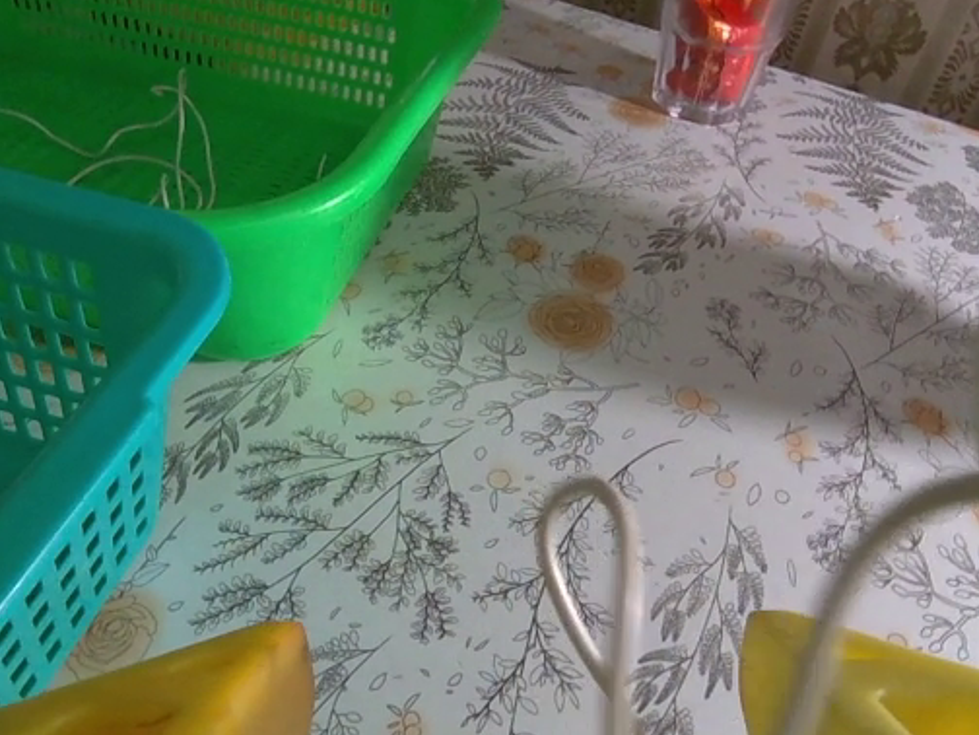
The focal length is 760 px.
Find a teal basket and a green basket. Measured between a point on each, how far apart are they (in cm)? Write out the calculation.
Teal basket: pixel (49, 308), depth ~ 22.6 cm
Green basket: pixel (321, 41), depth ~ 42.6 cm
Gap across the image ~ 17.2 cm
Depth gap = 42.6 - 22.6 = 20.0 cm
Straight-line distance = sqrt(gap across the image**2 + depth gap**2) = sqrt(17.2**2 + 20.0**2) = 26.4 cm
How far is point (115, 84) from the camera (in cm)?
44.5
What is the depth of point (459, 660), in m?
0.24
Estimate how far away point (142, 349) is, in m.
0.17
